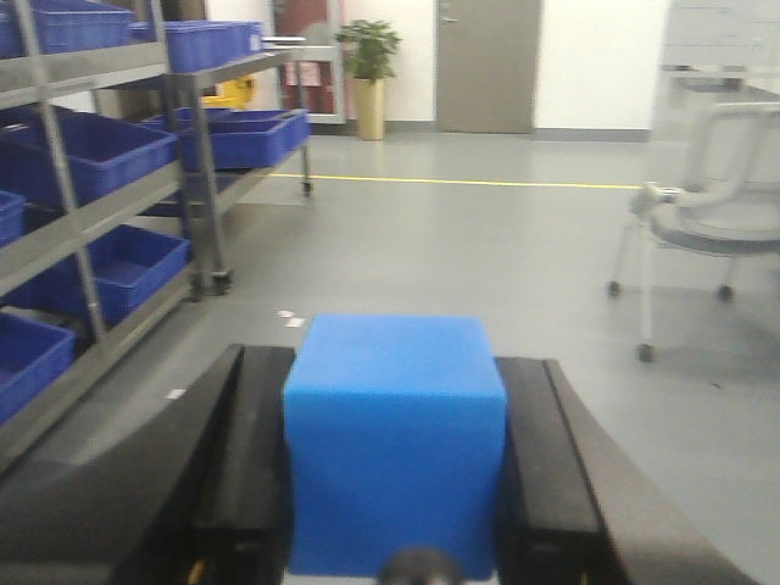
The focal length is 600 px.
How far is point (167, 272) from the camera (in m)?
2.242
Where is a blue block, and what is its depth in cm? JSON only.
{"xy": [396, 399], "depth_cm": 8.8}
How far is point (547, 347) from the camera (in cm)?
202.7
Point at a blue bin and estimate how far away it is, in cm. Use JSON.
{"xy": [37, 350], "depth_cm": 171.1}
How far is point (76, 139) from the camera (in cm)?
223.3
